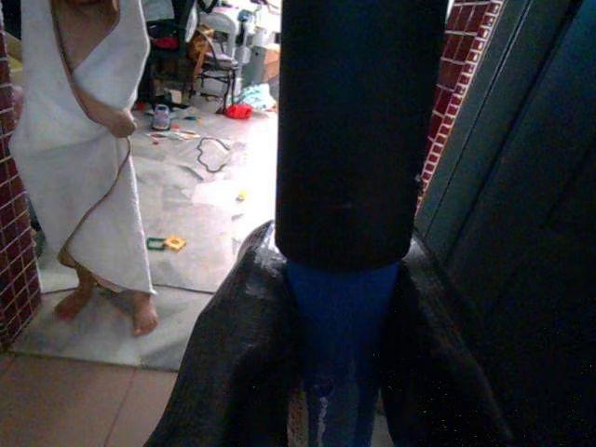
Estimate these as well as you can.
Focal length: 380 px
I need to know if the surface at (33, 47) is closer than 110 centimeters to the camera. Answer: Yes
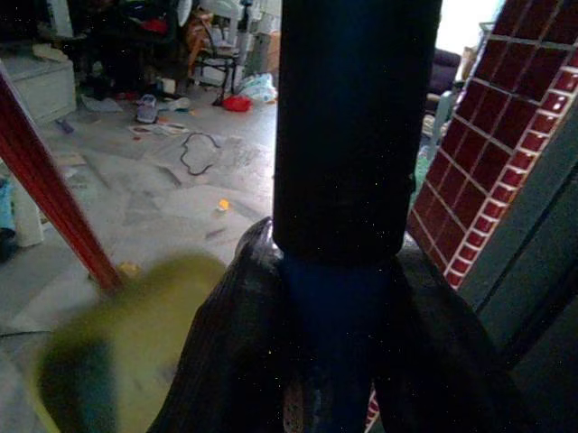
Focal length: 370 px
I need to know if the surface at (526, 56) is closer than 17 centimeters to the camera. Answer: No
